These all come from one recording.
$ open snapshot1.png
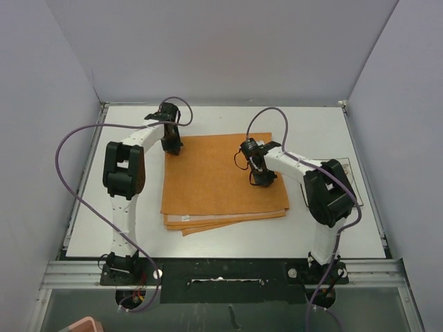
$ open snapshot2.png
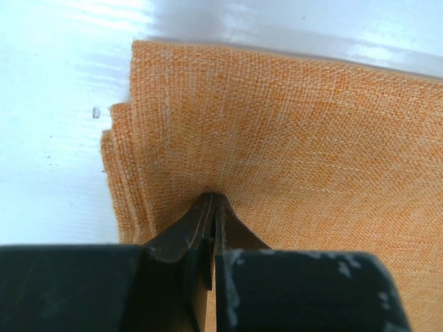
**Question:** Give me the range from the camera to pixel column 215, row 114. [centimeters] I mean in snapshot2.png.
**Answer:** It's 12.1 cm away.

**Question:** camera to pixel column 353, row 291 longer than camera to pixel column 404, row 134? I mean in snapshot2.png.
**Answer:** No.

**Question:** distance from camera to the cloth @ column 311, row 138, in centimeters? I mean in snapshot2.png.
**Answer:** That's 13.1 cm.

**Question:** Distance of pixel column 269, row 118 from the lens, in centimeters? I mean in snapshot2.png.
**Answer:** It's about 12.4 cm away.

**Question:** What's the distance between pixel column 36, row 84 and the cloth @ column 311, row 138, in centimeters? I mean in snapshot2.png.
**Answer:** Just about 12.6 cm.

